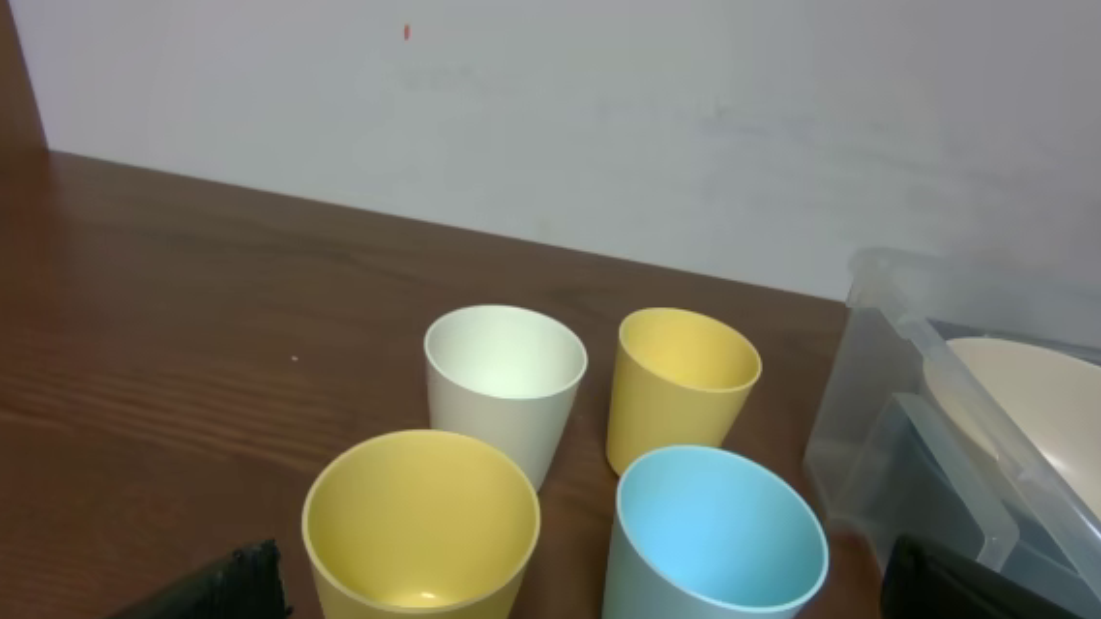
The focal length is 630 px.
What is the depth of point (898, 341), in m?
0.292
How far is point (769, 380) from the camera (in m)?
0.479
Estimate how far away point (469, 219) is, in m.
0.620
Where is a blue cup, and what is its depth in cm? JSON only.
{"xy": [718, 550], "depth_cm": 27.0}
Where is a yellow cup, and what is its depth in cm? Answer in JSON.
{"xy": [689, 362], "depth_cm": 36.5}
